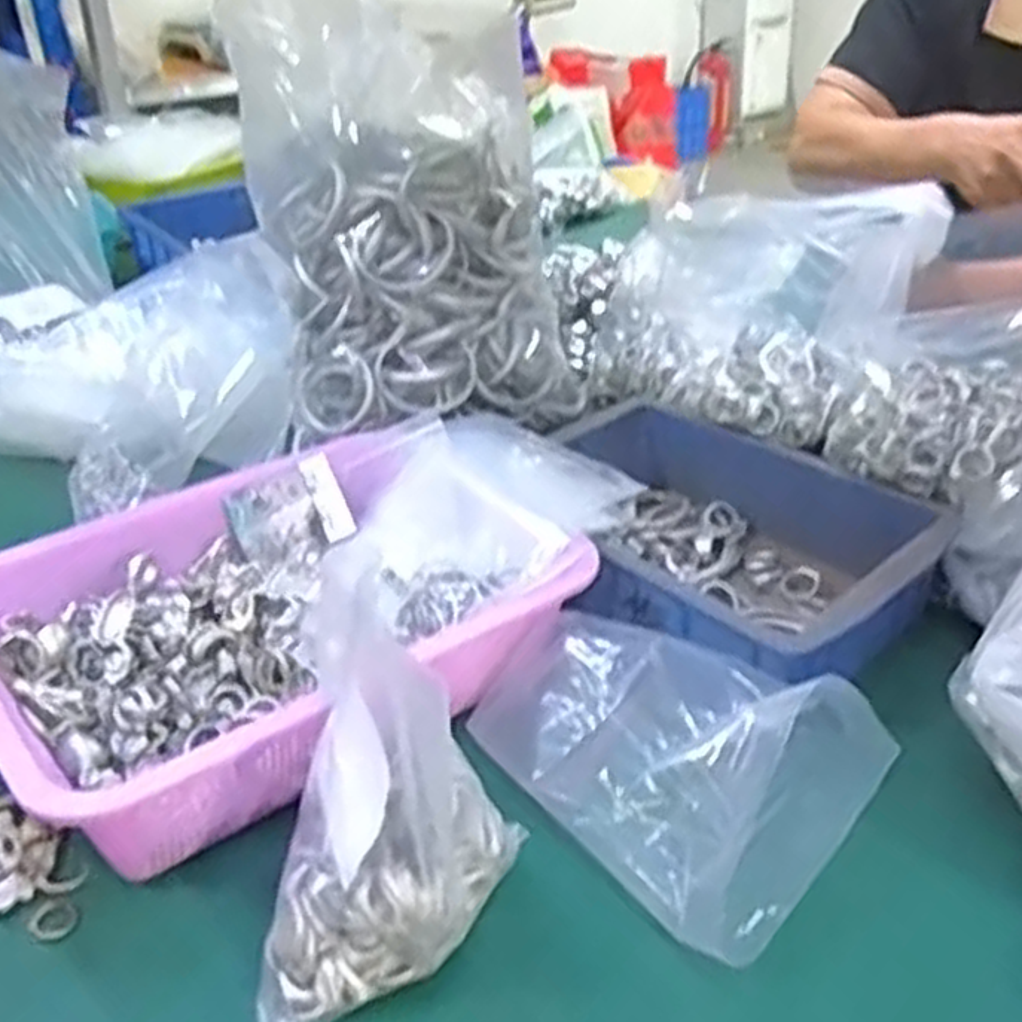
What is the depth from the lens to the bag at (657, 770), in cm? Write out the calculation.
Edges: (527, 642), (826, 865)
True size across the view ≈ 17.5 cm
Size in pixels = √((826 − 527)² + (865 − 642)²) = 373 px
Focal length ≈ 1040 px
Depth = focal length × true size / size in pixels = 1040 × 17.5 / 373 = 48.8 cm
